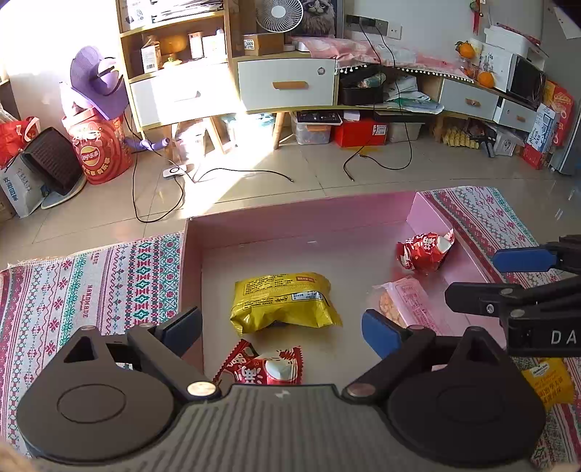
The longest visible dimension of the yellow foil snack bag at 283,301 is 3 in.
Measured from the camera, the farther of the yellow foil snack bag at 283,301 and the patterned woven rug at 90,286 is the patterned woven rug.
